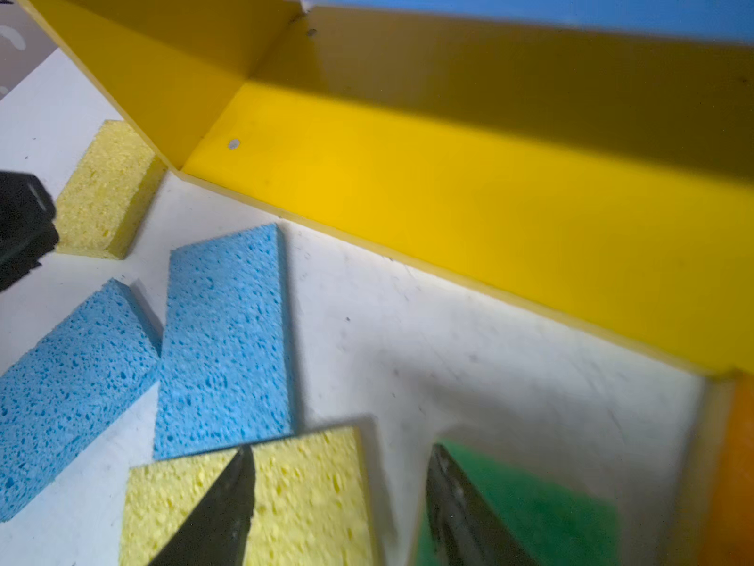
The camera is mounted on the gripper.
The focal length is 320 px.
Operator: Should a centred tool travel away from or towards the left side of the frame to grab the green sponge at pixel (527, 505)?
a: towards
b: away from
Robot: b
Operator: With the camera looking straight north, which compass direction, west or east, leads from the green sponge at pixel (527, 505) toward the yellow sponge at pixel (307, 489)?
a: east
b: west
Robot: b
